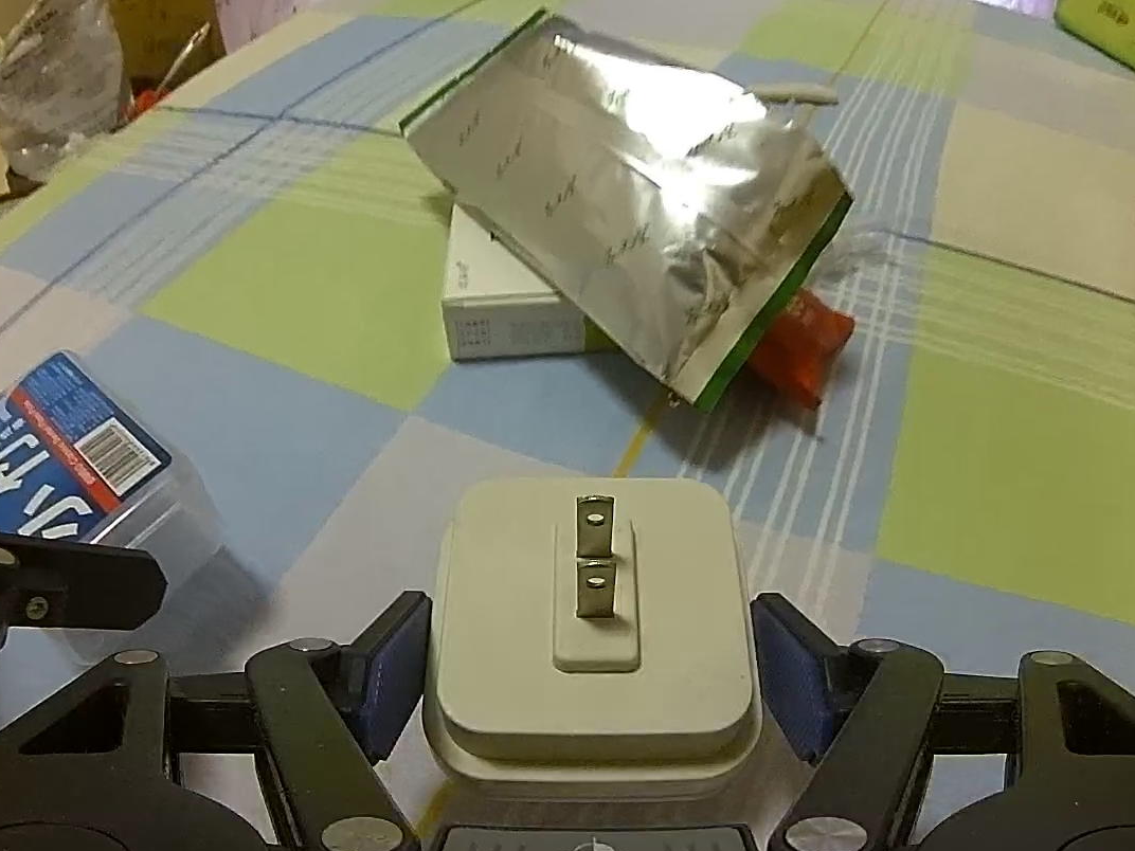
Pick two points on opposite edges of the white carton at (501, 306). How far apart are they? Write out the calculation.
Actual size ~ 4.0 cm
Endpoints: (454, 359), (533, 272)
Apparent size = sqrt((533 - 454)**2 + (359 - 272)**2) = 118 px
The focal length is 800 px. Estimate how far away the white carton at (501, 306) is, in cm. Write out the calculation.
Distance from the camera = focal length * actual size / apparent size = 800 * 4.0 / 118 = 27.1 cm
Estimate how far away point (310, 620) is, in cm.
19.7
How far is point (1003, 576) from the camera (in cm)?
20.1
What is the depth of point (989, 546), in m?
0.208
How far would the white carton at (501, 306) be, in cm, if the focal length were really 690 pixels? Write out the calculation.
Distance from the camera = focal length * actual size / apparent size = 690 * 4.0 / 118 = 23.4 cm
